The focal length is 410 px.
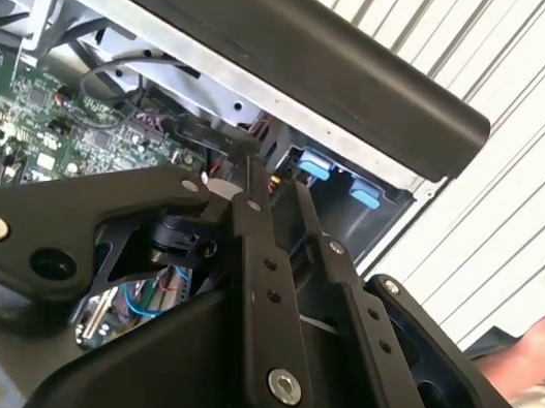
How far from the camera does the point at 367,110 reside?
18.6cm

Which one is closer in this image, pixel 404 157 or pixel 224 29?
pixel 224 29

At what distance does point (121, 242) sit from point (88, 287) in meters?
0.026

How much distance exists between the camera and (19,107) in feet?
1.083

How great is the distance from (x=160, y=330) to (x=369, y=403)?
40 mm

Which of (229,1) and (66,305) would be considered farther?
(229,1)

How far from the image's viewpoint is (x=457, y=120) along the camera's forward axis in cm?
19.3

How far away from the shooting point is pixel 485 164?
37.6 centimetres

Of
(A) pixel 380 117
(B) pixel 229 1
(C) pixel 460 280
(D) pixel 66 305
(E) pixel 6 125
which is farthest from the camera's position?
(C) pixel 460 280

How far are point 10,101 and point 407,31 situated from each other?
0.325 m

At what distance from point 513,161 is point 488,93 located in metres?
0.071

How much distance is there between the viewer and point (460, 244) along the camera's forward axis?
0.416 metres

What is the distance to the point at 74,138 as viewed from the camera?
34.3 cm

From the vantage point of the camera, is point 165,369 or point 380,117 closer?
point 165,369

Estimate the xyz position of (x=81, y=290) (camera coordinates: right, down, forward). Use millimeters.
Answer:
(-32, 14, 67)

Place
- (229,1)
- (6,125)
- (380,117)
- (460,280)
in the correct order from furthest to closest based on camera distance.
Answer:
(460,280) > (6,125) > (380,117) > (229,1)

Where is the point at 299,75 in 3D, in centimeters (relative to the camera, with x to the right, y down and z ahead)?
(1.2, -5.6, 17.8)

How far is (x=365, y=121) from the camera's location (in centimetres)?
18.8

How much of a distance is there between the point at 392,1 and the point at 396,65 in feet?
0.518

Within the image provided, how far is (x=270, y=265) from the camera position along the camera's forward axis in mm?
97

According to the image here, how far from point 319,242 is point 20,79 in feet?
1.020

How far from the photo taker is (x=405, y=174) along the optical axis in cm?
20.1

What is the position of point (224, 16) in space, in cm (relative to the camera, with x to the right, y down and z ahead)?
(-2.0, -7.7, 16.6)
